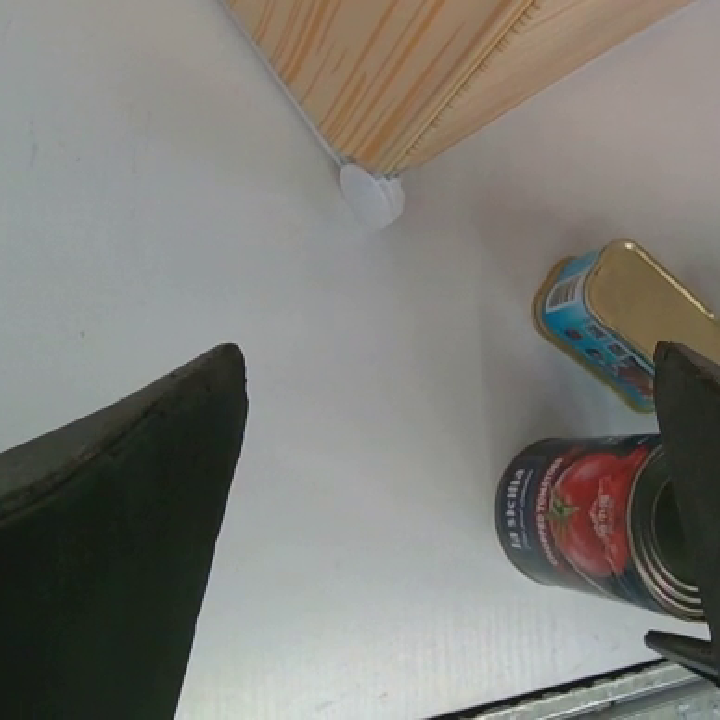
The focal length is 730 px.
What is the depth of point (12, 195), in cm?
30.6
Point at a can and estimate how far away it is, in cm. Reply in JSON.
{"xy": [587, 514], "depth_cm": 29.5}
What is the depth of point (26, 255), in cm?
30.3
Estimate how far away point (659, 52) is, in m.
0.489
